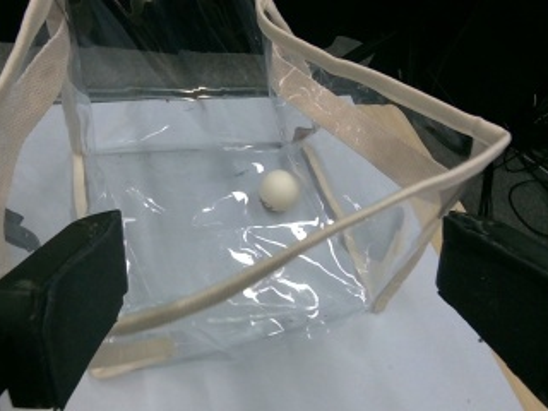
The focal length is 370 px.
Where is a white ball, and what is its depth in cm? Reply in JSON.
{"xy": [278, 187], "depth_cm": 36.2}
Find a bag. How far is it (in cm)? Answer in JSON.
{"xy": [182, 115], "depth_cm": 41.2}
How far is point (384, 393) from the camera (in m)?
0.30
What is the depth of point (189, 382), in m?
0.28
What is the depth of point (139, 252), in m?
0.32
